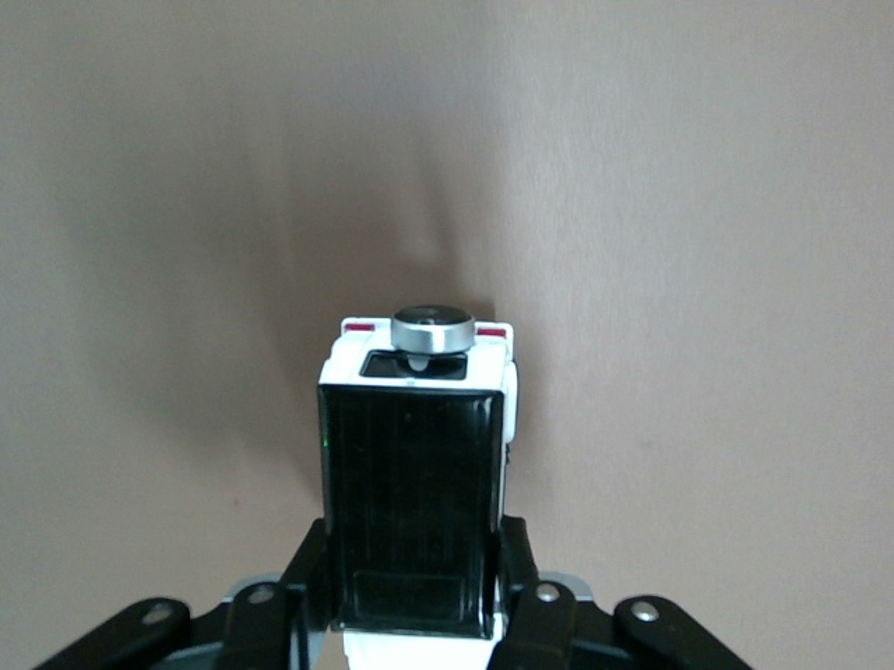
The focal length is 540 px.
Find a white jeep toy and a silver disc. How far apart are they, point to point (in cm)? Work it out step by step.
White jeep toy: at (418, 461), depth ≈ 12.4 cm
Silver disc: at (432, 330), depth ≈ 12.7 cm
Offset in the image plane ≈ 3.0 cm
Depth offset = 12.7 - 12.4 = 0.3 cm
Straight-line distance = √(offset in the image plane² + depth offset²) = √(3.0² + 0.3²) = 3.0 cm
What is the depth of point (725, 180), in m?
0.15
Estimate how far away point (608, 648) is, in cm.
10.4
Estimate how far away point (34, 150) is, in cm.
14.8
